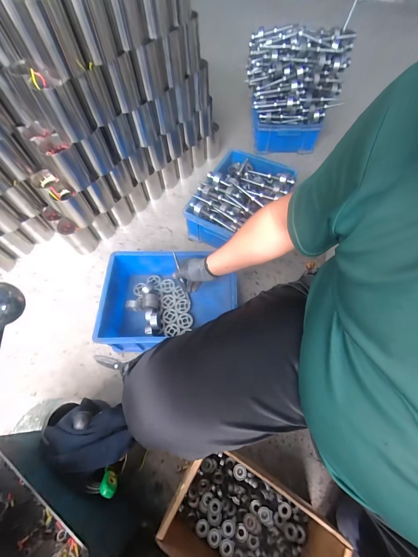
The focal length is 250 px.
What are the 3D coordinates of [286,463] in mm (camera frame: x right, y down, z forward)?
(207, 496, 669)

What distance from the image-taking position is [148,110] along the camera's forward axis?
79.8cm

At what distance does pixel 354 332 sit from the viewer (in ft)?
0.865

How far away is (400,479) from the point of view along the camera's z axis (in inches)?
9.88

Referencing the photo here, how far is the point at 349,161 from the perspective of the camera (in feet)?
0.743

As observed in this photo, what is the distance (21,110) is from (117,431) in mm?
896

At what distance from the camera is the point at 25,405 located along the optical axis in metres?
0.737

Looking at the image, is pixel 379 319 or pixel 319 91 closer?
pixel 379 319

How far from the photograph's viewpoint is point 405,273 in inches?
7.83

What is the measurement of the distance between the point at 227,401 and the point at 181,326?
0.519 meters

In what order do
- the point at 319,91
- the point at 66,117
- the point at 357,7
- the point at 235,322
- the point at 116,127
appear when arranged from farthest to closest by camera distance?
the point at 357,7 → the point at 319,91 → the point at 116,127 → the point at 66,117 → the point at 235,322

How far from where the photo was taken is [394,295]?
8.27 inches

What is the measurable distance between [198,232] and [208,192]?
146 millimetres

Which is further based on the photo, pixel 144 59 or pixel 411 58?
pixel 411 58

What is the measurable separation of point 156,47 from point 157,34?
0.029m

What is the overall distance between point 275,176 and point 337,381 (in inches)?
31.64

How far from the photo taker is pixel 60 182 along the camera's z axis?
2.608 ft

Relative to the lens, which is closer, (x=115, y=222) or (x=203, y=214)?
(x=203, y=214)

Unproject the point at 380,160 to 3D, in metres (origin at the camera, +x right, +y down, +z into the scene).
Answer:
(0.136, -0.093, 0.198)

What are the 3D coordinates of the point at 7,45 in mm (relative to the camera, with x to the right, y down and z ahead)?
(-483, -559, 600)

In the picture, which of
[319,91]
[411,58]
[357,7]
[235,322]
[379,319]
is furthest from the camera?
[357,7]

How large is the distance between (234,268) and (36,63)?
27.68 inches

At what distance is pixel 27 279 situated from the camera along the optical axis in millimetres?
928
